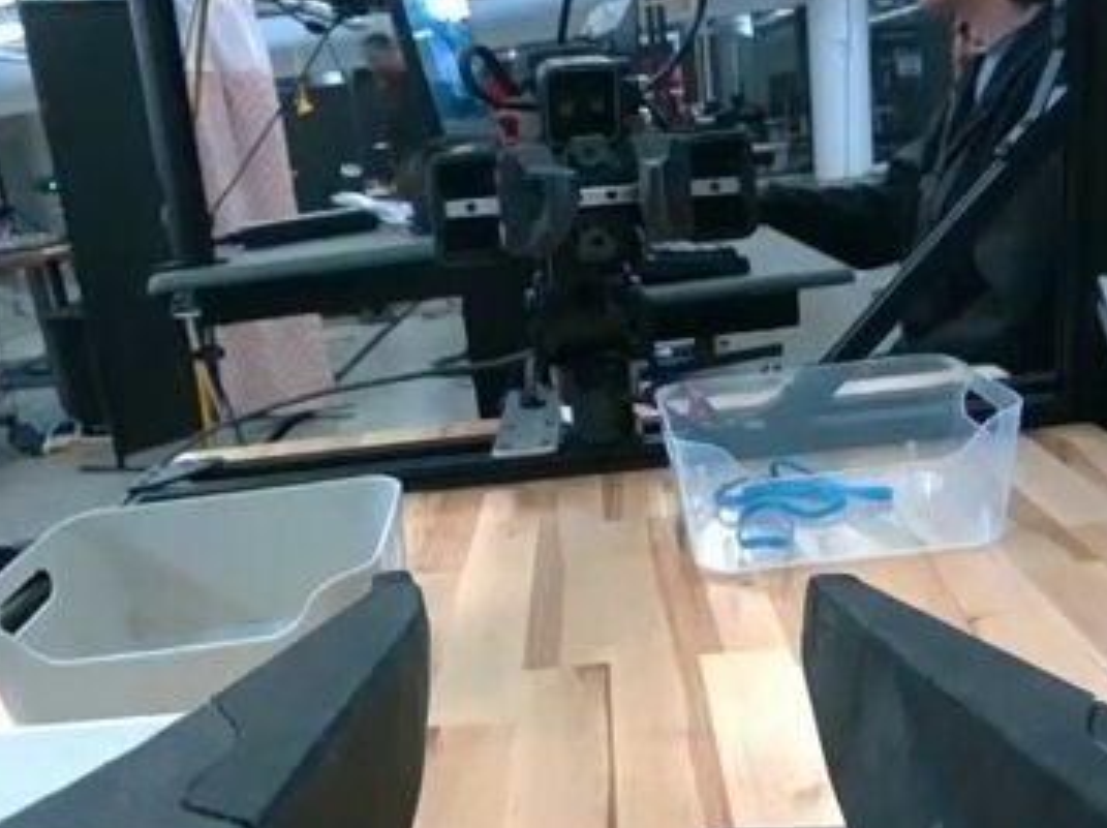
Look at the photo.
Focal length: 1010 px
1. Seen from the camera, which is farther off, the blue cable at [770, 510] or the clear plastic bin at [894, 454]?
Comparing how far the blue cable at [770, 510] and the clear plastic bin at [894, 454] are from the camera, the farther is the clear plastic bin.
